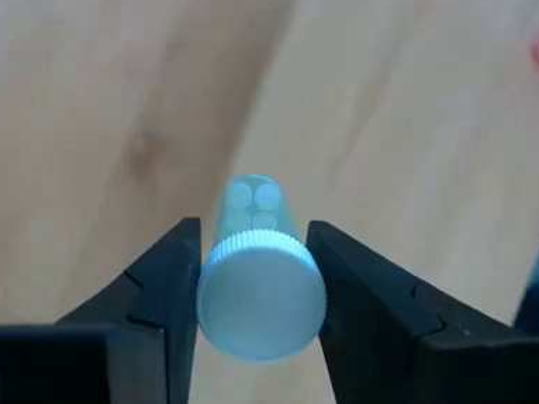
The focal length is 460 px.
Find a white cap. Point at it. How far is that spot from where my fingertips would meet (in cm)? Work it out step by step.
Where the fingertips would meet: at (257, 241), depth ≈ 11.0 cm
White cap: at (262, 292), depth ≈ 8.5 cm
Ahead = object depth - fingertip depth = 8.5 - 11.0 = -2.5 cm
Right of the fingertips ≈ -0.1 cm
Down from the fingertips ≈ 0.5 cm
Straight-line distance = √(ahead² + right² + down²) = √((-2.5)² + (-0.1)² + 0.5²) = 2.6 cm
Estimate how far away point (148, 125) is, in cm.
34.5
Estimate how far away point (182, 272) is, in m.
0.08
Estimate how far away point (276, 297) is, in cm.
8.5
